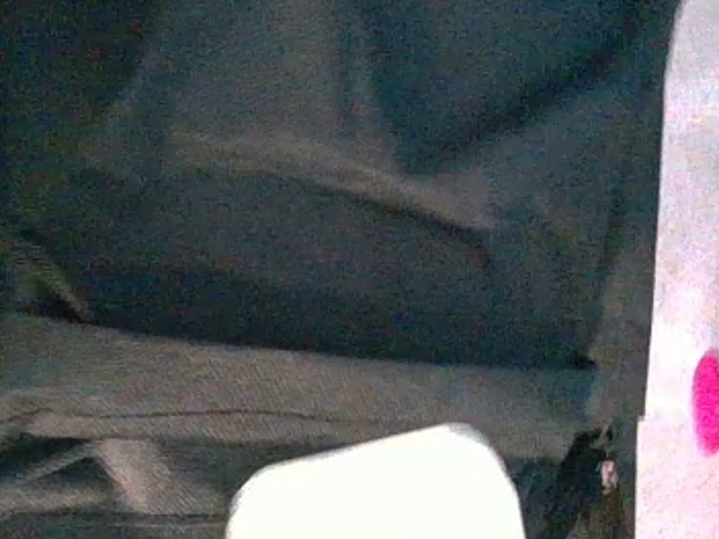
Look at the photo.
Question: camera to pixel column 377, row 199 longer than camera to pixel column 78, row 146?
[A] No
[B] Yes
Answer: B

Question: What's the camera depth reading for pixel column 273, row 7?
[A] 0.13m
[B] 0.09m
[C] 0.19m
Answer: C

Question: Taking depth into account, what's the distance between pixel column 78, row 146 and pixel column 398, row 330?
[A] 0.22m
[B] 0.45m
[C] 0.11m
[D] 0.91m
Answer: C

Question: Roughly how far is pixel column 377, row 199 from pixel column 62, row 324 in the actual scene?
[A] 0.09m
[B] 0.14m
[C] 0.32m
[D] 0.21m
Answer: A

